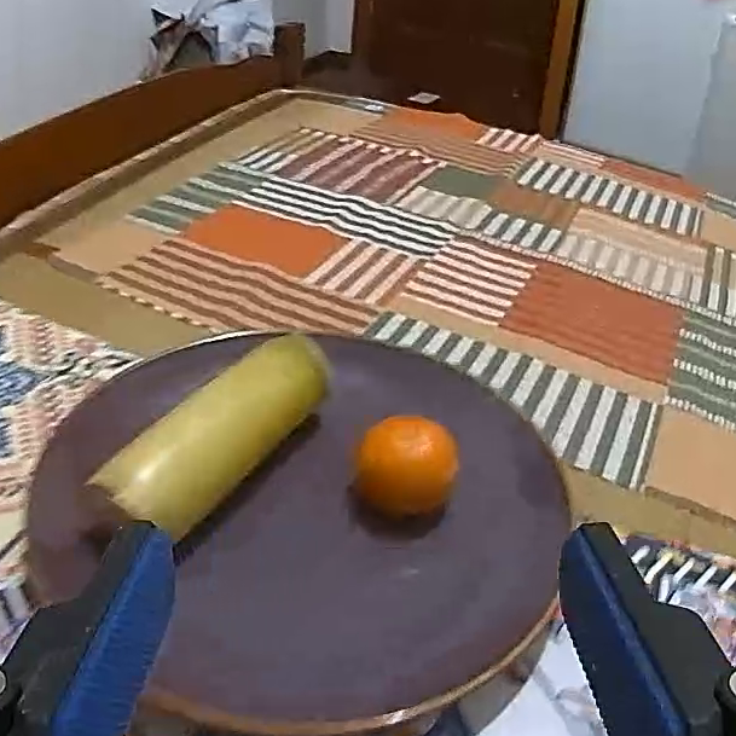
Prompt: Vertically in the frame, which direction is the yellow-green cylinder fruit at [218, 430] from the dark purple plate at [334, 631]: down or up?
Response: Up

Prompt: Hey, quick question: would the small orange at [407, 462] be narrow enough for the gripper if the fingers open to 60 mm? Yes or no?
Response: Yes

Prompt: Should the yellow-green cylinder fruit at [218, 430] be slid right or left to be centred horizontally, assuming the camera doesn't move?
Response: Right

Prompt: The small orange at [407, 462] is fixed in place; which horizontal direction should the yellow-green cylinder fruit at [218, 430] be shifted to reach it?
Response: Right

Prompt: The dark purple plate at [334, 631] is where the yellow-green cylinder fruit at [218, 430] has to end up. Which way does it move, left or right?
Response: Right

